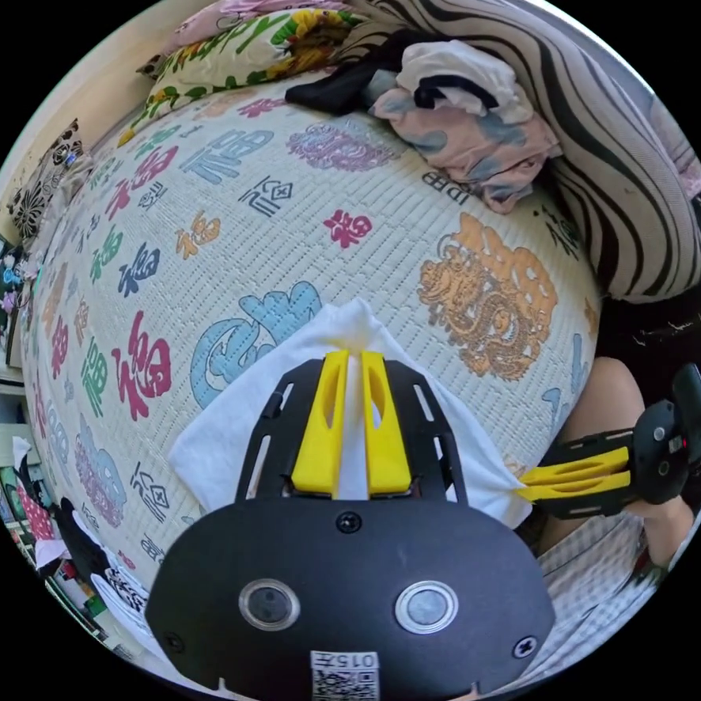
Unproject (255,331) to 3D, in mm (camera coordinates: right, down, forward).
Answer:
(-90, -17, 198)

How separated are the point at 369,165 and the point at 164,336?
0.329m

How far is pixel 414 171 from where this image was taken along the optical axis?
23.6 centimetres

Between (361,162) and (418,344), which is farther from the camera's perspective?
(361,162)

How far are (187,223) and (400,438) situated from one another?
1.109 ft

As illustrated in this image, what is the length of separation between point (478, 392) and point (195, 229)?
375mm

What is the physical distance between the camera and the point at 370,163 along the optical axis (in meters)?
0.234

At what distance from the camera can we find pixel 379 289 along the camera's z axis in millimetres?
206

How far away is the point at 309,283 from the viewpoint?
206mm

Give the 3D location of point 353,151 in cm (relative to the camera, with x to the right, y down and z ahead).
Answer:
(0.2, -28.2, 23.8)

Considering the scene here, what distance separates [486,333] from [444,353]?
5.6 centimetres

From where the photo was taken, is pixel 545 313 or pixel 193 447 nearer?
pixel 193 447

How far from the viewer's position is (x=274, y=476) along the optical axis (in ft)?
0.201

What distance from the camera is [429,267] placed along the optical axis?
0.211 metres

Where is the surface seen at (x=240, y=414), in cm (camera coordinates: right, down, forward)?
(-9.1, 5.3, 16.7)

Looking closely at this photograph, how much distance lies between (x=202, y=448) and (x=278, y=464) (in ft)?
0.513

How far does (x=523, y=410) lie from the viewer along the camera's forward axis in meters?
0.189

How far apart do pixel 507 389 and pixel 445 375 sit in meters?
0.077

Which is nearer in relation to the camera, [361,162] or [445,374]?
[445,374]

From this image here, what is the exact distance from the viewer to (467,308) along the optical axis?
205 millimetres

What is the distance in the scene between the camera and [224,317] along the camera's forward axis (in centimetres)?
20.0
